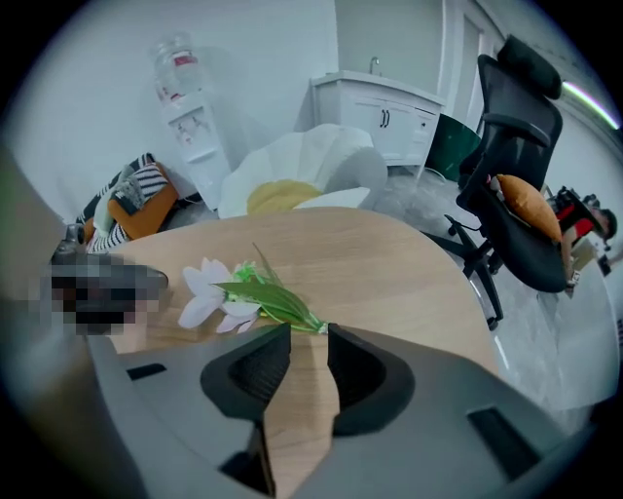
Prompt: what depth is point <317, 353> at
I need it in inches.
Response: 4.7

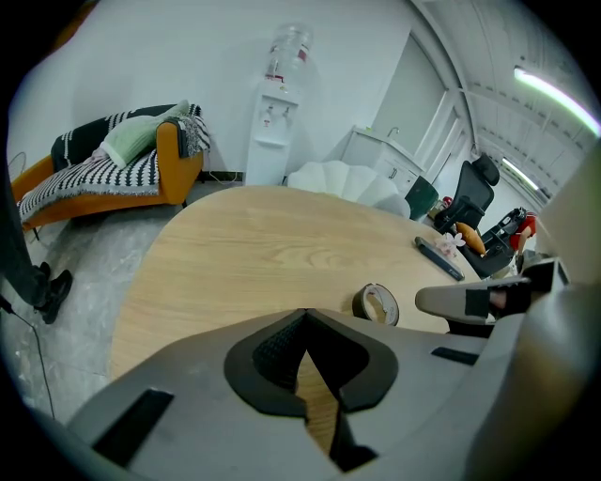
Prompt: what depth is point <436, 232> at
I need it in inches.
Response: 19.7

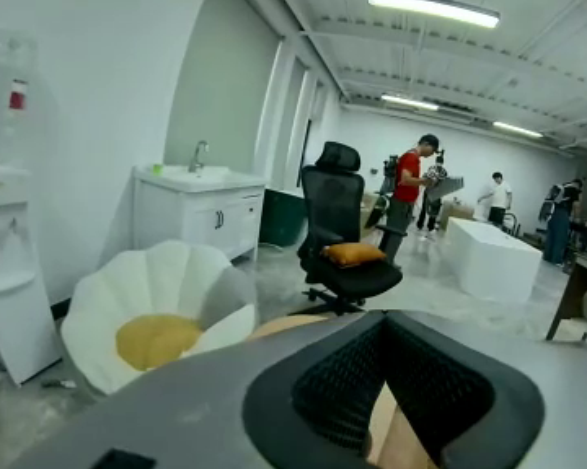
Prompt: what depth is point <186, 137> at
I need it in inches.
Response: 79.2

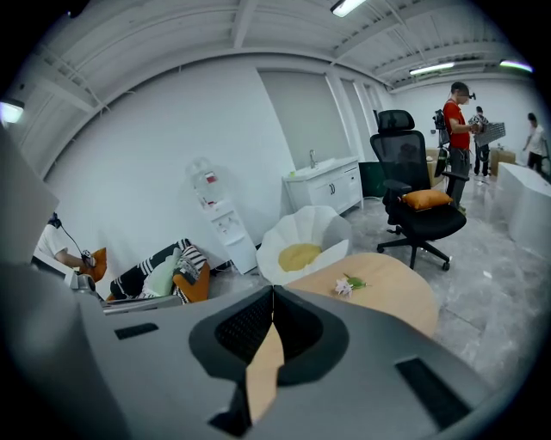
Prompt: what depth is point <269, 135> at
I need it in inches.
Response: 56.5

